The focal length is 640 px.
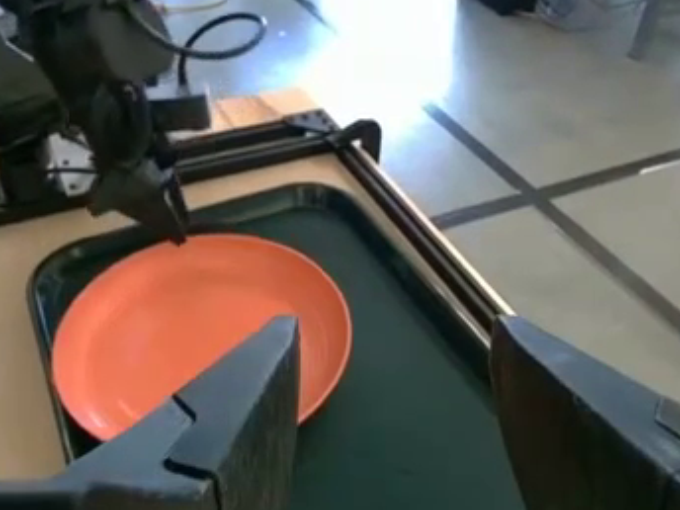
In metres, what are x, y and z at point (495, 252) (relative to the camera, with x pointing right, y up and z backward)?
(0.530, 0.011, -2.178)

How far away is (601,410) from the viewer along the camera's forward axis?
0.07 m

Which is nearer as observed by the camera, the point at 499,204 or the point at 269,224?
the point at 269,224

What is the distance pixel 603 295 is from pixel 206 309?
1.71 meters

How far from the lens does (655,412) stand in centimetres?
7.0

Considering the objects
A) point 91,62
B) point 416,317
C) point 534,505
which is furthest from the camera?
point 416,317

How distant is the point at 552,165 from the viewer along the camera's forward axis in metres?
2.58

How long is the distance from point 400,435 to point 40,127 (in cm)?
48.0

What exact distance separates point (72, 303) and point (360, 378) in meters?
0.30

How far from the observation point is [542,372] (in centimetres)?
8.4

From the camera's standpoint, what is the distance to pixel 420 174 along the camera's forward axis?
250.9 cm

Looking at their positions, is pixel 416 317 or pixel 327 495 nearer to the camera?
pixel 327 495

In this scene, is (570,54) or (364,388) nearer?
(364,388)

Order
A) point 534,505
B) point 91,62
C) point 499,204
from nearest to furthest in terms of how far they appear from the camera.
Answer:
point 534,505 → point 91,62 → point 499,204

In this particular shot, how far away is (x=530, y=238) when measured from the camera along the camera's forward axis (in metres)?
2.24

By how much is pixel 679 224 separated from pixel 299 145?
1.93 meters

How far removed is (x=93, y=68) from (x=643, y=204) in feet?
7.67

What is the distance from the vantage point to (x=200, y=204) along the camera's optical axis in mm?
789

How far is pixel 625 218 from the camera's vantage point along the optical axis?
232.5 cm

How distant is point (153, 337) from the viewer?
59.4cm

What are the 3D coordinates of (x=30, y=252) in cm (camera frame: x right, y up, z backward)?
(-34.3, 0.3, -71.5)

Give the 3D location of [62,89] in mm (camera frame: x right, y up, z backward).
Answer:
(-218, 130, -505)

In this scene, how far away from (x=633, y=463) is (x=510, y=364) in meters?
0.03
